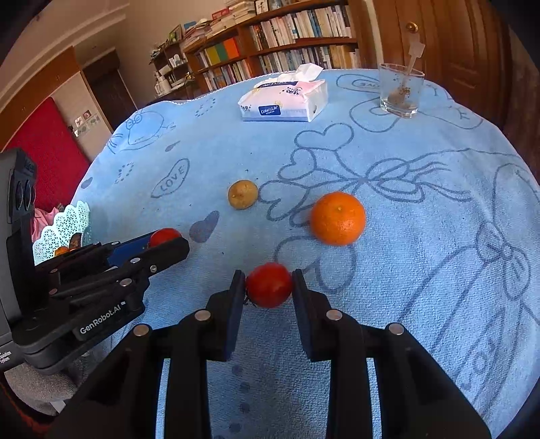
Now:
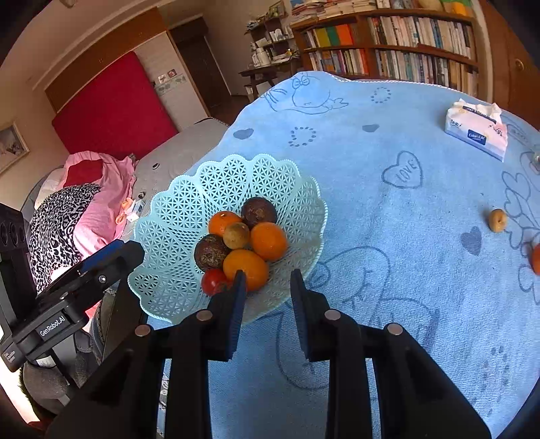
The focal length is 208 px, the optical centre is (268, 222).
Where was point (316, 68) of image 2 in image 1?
[210, 87]
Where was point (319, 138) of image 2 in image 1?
[133, 171]
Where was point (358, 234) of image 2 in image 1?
hidden
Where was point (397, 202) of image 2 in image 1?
[149, 212]
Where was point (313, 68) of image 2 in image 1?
[208, 88]
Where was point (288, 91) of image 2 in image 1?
[124, 133]
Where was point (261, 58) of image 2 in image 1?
[163, 87]
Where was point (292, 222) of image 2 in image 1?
hidden
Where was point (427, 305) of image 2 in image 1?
hidden
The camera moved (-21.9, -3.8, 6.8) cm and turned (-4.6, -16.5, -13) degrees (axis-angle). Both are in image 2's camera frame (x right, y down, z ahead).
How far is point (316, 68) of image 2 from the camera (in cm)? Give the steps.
Same point in image 1: (210, 87)
Lens distortion: too large to triangulate
Estimated depth: about 155.0 cm
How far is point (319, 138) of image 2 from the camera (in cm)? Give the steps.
Same point in image 1: (133, 171)
Lens distortion: too large to triangulate
Estimated depth: about 32.5 cm
